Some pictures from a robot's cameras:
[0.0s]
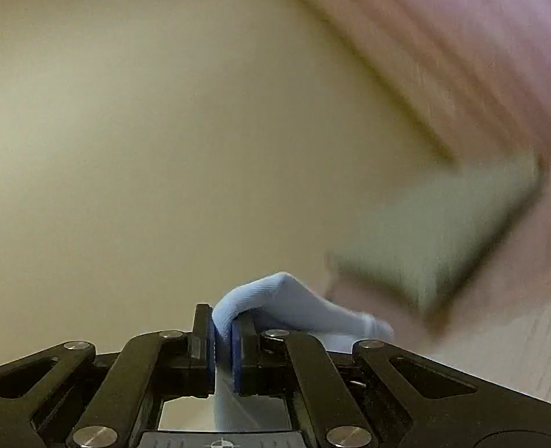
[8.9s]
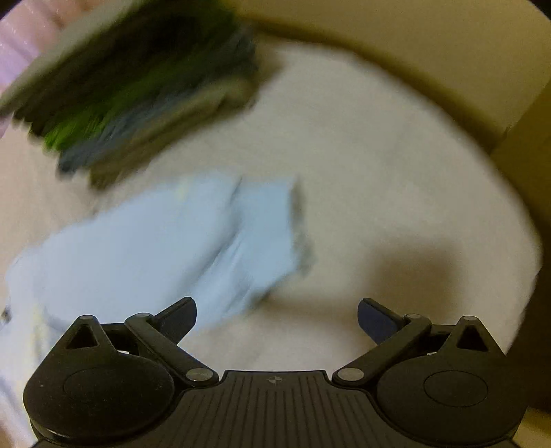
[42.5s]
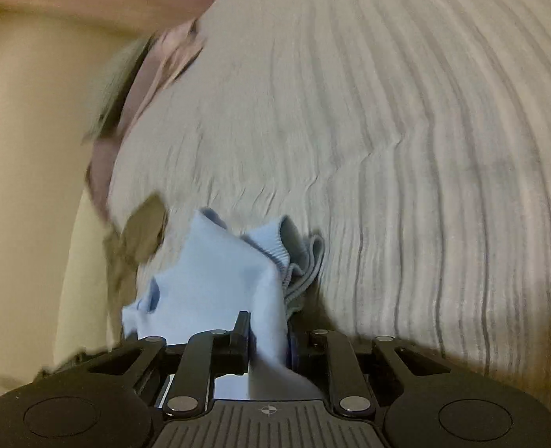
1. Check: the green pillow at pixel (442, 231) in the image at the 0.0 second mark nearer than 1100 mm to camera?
Yes
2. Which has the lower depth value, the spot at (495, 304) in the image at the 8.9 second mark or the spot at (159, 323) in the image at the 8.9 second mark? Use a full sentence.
Of the spot at (495, 304) in the image at the 8.9 second mark and the spot at (159, 323) in the image at the 8.9 second mark, the one in front from the camera's view is the spot at (159, 323) in the image at the 8.9 second mark.
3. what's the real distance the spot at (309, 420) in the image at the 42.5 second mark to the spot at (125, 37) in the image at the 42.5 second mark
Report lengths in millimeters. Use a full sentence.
distance from the spot at (309, 420) in the image at the 42.5 second mark to the spot at (125, 37) in the image at the 42.5 second mark is roughly 1708 mm
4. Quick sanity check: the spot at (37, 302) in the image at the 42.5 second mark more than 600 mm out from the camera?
Yes
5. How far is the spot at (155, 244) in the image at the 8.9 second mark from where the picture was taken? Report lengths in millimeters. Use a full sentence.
As far as I can tell, the spot at (155, 244) in the image at the 8.9 second mark is 284 mm from the camera.
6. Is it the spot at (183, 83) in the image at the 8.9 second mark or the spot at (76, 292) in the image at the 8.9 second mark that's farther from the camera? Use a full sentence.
Depth comparison of the spot at (183, 83) in the image at the 8.9 second mark and the spot at (76, 292) in the image at the 8.9 second mark: the farther is the spot at (76, 292) in the image at the 8.9 second mark.
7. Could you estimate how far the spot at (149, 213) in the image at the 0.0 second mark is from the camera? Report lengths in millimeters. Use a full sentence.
The range from the camera to the spot at (149, 213) in the image at the 0.0 second mark is 981 mm.
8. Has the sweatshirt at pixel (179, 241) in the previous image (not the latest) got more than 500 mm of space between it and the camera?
No
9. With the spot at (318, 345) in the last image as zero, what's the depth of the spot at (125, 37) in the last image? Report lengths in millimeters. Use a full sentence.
The front-to-back separation from the spot at (318, 345) in the last image back to the spot at (125, 37) in the last image is 1070 mm.
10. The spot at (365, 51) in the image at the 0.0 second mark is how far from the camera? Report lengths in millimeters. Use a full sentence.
The spot at (365, 51) in the image at the 0.0 second mark sits 1283 mm from the camera.
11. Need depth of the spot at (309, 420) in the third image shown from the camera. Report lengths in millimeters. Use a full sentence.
The spot at (309, 420) in the third image shown is at a depth of 51 mm.
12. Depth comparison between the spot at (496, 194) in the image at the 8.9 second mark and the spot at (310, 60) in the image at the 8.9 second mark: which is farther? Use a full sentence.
Looking at the spot at (496, 194) in the image at the 8.9 second mark and the spot at (310, 60) in the image at the 8.9 second mark, the one further back is the spot at (310, 60) in the image at the 8.9 second mark.
